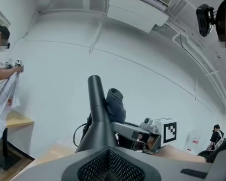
**Question:** the lamp near 96,112 or the spot at pixel 135,83 nearer to camera
**Answer:** lamp near 96,112

**Question:** I'd like to know the distance between the spot at pixel 135,83 and the lamp near 96,112. Give it in centimeters. Just the number.
**Answer:** 134.6

**Question:** Estimate how far from the lens the spot at pixel 92,97 is. Give it in centimeters. Just the number.
**Answer:** 20.9

